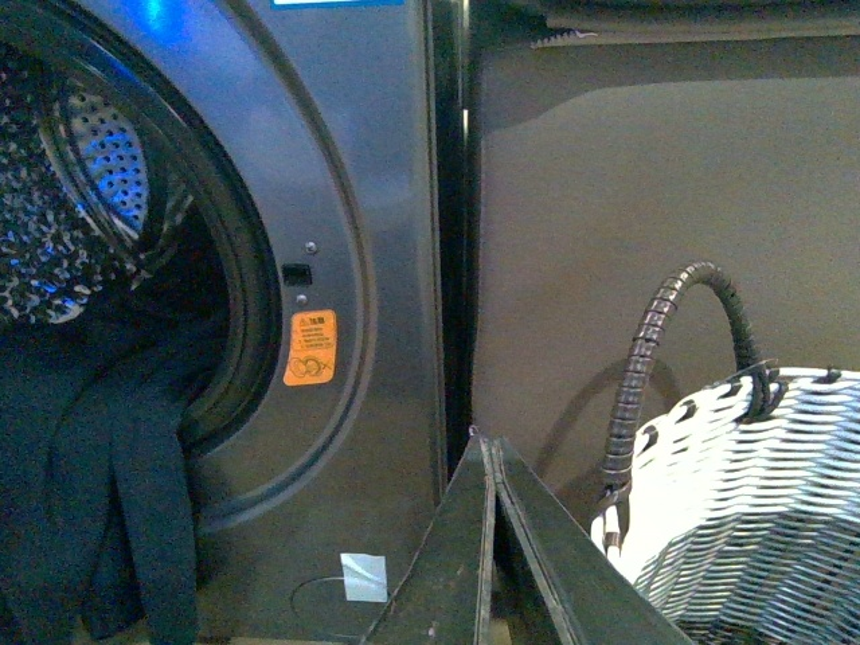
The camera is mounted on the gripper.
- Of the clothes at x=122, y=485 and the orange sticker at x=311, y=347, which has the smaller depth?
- the orange sticker
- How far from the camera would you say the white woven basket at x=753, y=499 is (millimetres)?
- about 360 mm
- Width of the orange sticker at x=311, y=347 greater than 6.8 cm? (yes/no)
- no
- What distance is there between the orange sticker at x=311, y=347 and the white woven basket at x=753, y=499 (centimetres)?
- about 31.9 cm
